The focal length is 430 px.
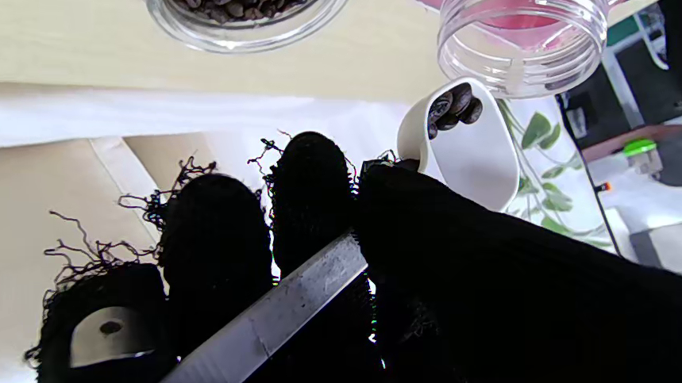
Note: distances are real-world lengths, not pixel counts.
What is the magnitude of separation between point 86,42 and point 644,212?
319.7 cm

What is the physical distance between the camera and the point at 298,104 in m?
0.65

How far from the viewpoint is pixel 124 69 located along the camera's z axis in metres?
0.46

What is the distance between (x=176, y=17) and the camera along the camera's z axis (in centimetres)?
20.4

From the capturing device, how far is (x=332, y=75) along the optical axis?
0.61m

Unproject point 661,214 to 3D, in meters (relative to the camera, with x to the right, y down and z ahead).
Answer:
(1.984, 0.142, 2.673)

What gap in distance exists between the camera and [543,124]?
992mm

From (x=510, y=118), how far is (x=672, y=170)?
2.29m

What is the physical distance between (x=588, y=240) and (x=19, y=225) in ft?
3.36

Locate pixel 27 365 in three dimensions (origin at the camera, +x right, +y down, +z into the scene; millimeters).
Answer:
(-252, 141, 345)

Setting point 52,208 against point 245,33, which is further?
point 52,208

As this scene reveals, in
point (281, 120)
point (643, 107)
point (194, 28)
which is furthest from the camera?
point (643, 107)

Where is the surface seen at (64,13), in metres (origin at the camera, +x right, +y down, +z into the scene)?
(-0.233, -0.150, 0.363)

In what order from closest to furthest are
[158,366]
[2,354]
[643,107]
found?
[158,366] < [2,354] < [643,107]

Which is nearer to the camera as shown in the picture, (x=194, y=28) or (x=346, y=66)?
(x=194, y=28)

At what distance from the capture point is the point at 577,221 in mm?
967

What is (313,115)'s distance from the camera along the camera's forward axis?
65.9 cm

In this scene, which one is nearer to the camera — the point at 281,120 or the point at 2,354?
the point at 2,354

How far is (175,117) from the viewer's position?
519 millimetres

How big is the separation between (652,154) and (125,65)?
3005 mm

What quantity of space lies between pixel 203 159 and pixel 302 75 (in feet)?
0.56

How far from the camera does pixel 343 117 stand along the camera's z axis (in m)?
0.70

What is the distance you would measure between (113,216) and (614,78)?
280.0 cm
